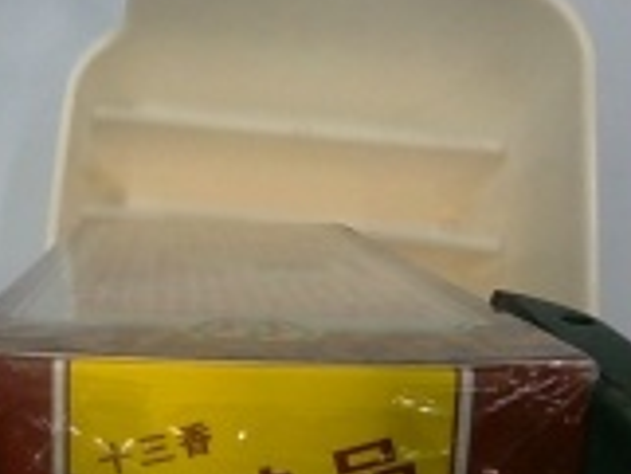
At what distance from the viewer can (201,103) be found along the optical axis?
0.301m

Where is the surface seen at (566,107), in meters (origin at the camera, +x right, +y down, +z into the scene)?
(0.065, -0.034, 0.248)

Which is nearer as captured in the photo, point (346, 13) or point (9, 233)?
point (346, 13)

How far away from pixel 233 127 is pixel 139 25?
42mm

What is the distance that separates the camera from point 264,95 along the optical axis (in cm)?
29.5

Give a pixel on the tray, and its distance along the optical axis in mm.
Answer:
(339,60), 277 mm

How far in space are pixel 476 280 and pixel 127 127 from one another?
0.375ft

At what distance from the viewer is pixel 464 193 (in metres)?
0.281

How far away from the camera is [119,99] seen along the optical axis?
287 millimetres

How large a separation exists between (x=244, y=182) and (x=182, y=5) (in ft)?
0.197

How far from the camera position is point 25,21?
320 mm

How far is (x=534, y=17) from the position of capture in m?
0.253

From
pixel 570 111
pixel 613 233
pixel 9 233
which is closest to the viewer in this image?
pixel 570 111

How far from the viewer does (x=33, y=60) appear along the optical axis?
0.316 meters

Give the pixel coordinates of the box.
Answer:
[260, 468]

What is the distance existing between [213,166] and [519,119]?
0.092 meters

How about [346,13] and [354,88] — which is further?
[354,88]

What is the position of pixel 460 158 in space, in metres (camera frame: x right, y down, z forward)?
(0.041, -0.023, 0.270)

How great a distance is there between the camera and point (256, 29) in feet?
0.862
